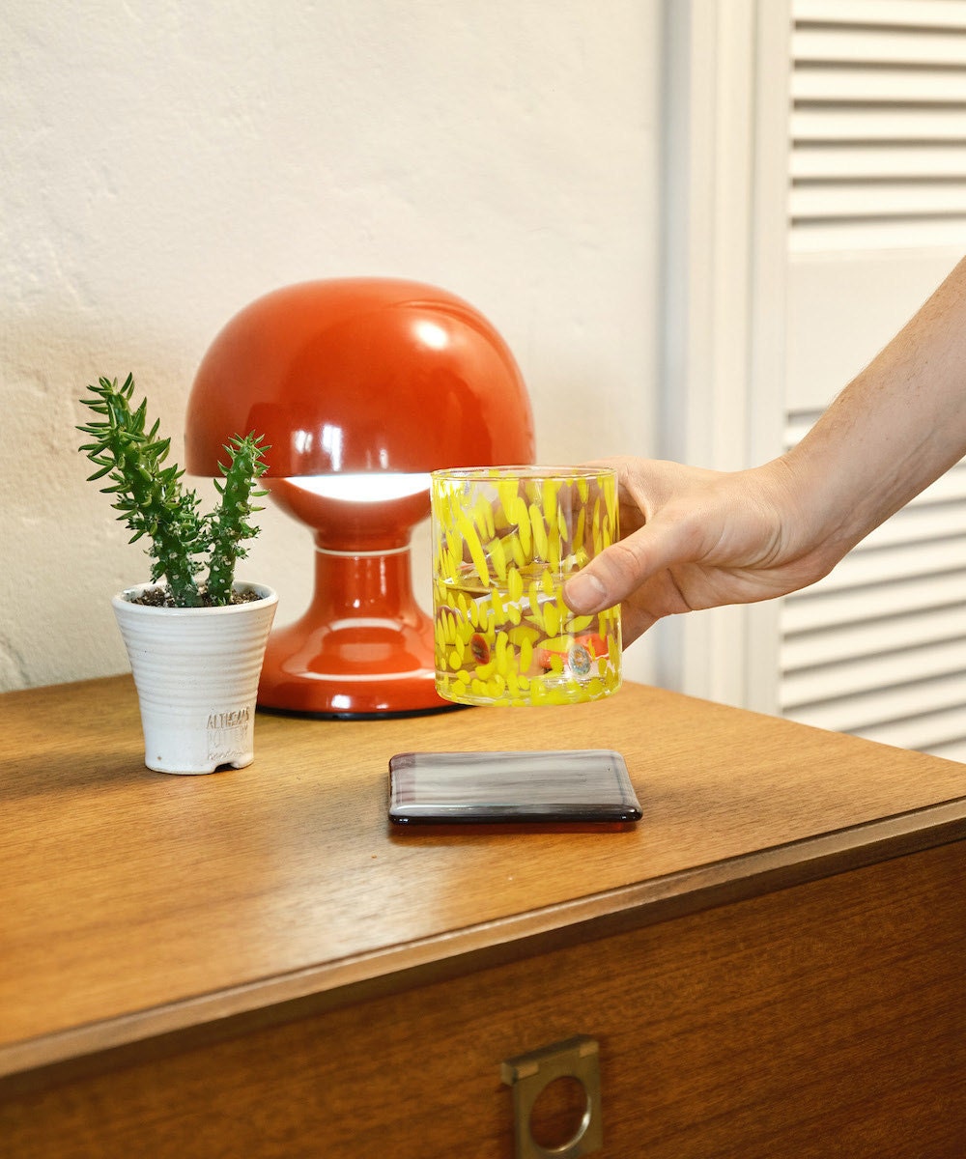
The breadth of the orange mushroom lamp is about 176 mm.
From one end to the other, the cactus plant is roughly 117 mm.
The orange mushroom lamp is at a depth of 958 mm.
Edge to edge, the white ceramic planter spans 76 mm.
